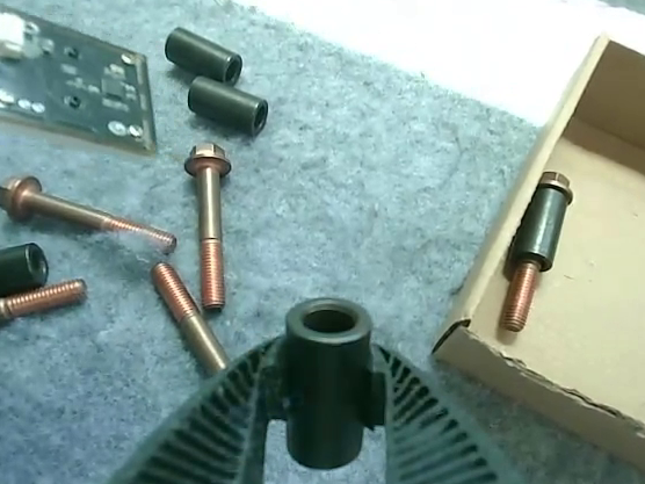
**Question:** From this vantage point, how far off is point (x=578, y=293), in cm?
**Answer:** 22.5 cm

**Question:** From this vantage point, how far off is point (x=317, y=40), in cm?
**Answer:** 28.7 cm

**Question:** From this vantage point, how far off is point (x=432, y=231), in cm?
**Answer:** 23.8 cm

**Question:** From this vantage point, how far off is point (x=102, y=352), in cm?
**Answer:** 21.4 cm

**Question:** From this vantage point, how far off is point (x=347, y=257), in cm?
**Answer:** 23.3 cm

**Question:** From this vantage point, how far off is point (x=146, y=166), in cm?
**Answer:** 25.1 cm

